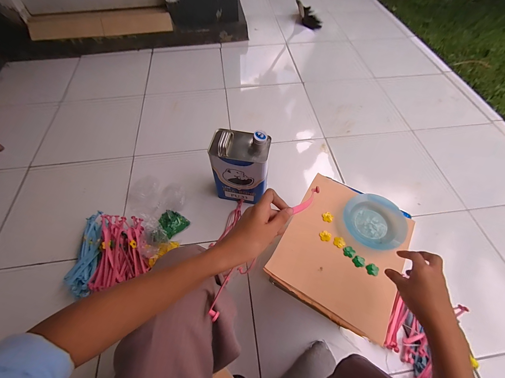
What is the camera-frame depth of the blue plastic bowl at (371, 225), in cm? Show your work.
Edge pixels: (343, 221), (406, 221)
Real span across the view ≈ 13.8 cm
Apparent span = 406 - 343 = 63 px
Focal length ≈ 230 px
Depth = focal length * real span / apparent span = 230 * 13.8 / 63 = 50.4 cm
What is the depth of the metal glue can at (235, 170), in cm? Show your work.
Edge pixels: (238, 130), (238, 200)
Real span across the view ≈ 22.1 cm
Apparent span = 200 - 130 = 70 px
Depth = focal length * real span / apparent span = 230 * 22.1 / 70 = 72.6 cm
